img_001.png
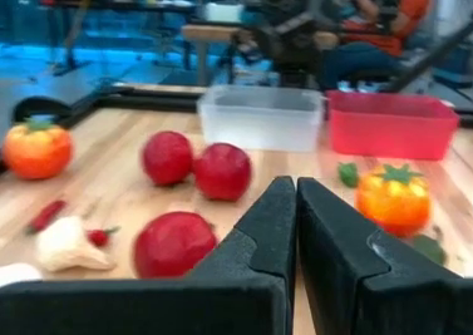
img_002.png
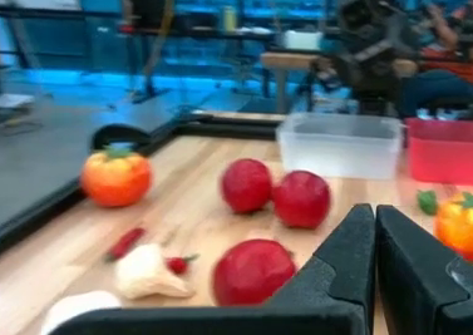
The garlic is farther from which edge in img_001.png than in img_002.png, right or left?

right

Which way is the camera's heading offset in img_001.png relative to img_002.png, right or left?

right

